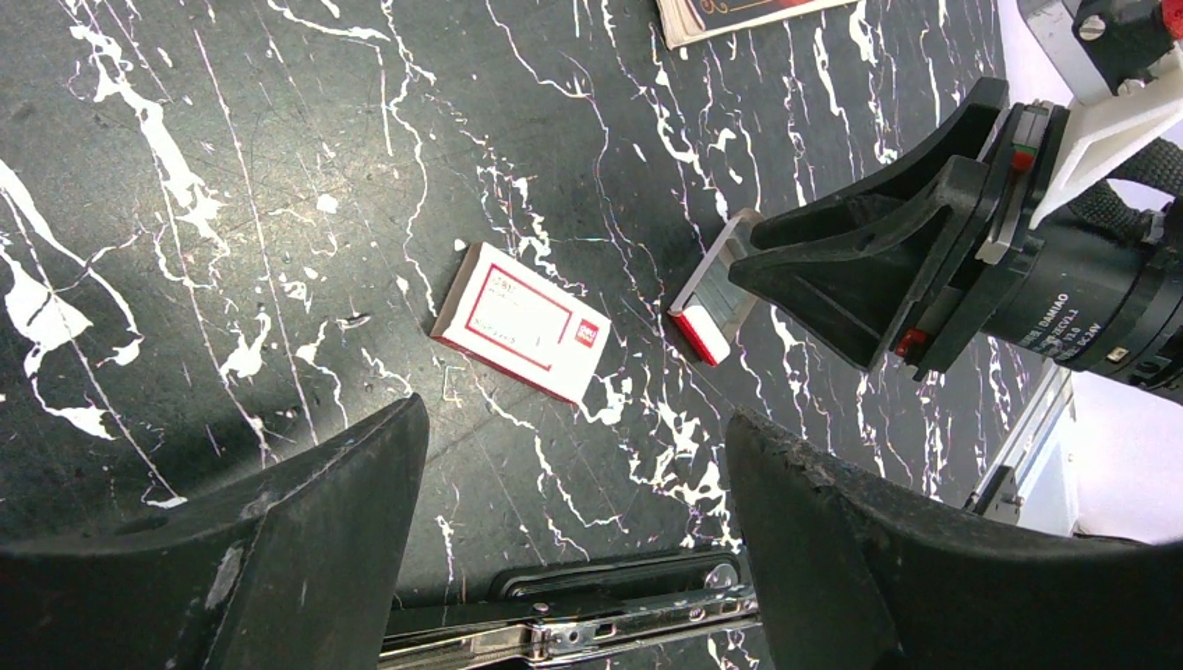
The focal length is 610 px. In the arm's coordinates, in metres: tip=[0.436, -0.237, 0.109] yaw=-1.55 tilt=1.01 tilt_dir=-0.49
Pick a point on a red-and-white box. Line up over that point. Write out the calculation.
Red-and-white box: at (511, 320)
Where the gripper would land: (420, 380)
Offset right in the picture ≈ 0.031 m
Offset up in the picture ≈ 0.021 m
Picture right, in the arm's axes = (cos(yaw), sin(yaw)) = (cos(-1.55), sin(-1.55)) = (0.021, -1.000)
Picture up, in the arm's axes = (-sin(yaw), cos(yaw)) = (1.000, 0.021)
Move = offset right × picture right + offset up × picture up = 0.031 × (0.021, -1.000) + 0.021 × (1.000, 0.021) = (0.022, -0.031) m
Goal = tip + move = (0.436, -0.237) + (0.022, -0.031) = (0.458, -0.268) m
Distance to move = √(0.022² + (-0.031)²) = 0.038 m
Lined up to begin with (within 0.02 m)? 0.038 ≥ 0.02, so no
